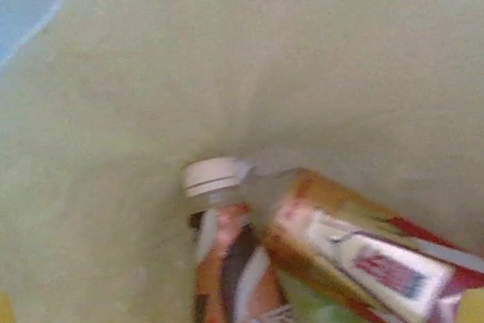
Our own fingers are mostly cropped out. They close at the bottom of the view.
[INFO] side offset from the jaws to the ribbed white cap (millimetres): left: 10
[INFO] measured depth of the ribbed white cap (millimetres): 315
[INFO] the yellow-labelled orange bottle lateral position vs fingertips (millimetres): right: 7
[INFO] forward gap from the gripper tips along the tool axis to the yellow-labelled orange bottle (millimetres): 131
